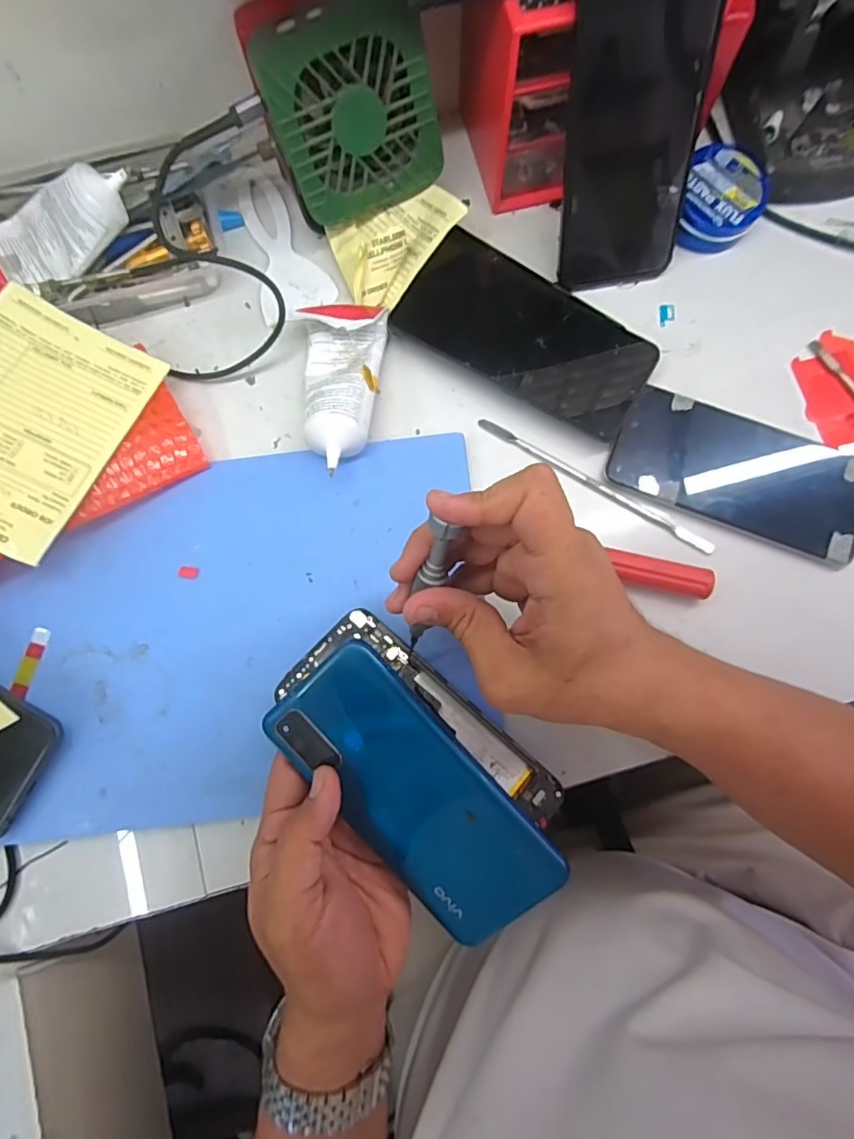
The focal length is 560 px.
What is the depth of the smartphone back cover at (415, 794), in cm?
28.3
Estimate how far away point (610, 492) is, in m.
0.357
